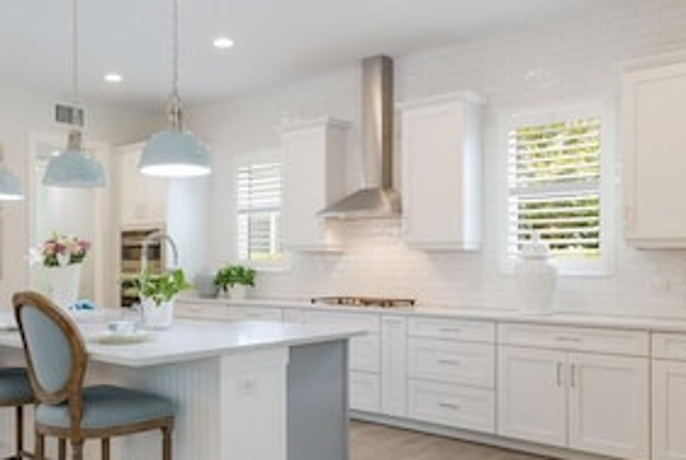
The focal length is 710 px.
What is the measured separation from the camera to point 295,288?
21.9 feet

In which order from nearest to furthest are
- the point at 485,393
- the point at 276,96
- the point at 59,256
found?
the point at 59,256, the point at 485,393, the point at 276,96

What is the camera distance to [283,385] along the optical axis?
318 cm

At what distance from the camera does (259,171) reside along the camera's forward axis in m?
7.00

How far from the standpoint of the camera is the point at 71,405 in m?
2.67

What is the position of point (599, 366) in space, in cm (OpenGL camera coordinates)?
(147, -81, -437)

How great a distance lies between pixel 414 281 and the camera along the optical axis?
5.88 meters

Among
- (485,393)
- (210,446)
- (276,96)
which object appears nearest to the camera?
(210,446)

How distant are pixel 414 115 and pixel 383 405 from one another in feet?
7.19

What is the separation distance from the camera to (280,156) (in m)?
6.53

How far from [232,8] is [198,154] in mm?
1708

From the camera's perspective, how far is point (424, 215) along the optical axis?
5526 mm

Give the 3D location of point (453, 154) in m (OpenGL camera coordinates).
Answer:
(0.77, 0.54, -5.39)

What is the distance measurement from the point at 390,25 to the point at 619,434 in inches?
120

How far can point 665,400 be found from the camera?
4.14 m

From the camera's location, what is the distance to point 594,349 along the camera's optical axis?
4.40 m

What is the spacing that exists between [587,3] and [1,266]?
5.21m

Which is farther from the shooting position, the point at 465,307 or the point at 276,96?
the point at 276,96

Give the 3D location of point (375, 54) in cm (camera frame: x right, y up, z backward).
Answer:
(23, 140, -590)

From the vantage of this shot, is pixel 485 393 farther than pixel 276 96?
No

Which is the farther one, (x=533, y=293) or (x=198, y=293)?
(x=198, y=293)

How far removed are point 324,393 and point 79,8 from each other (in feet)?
9.85

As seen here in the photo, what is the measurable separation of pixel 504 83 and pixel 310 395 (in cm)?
305
